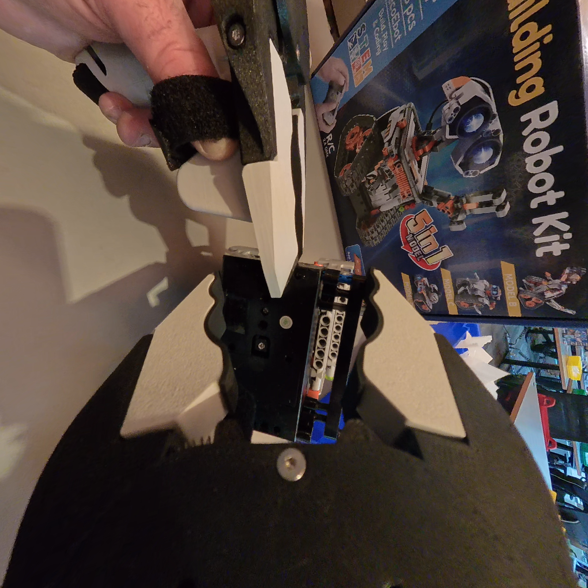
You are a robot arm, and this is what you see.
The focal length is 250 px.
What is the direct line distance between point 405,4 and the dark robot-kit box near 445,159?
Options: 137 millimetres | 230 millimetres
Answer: 137 millimetres
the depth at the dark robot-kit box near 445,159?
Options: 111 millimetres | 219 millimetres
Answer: 219 millimetres
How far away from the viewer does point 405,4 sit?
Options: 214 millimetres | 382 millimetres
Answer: 214 millimetres
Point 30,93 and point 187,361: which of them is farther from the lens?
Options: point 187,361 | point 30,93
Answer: point 30,93
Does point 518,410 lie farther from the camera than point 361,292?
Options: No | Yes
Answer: Yes
